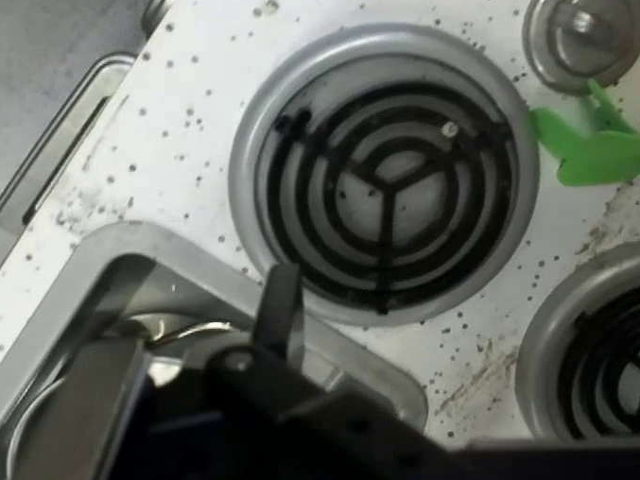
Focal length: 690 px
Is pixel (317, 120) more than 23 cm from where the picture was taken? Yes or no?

yes

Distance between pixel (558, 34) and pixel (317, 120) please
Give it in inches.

roughly 4.3 in

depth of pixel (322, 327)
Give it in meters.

Approximately 0.343 m.

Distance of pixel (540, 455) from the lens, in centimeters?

Approximately 9.4 cm.

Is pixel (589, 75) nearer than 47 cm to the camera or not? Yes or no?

yes

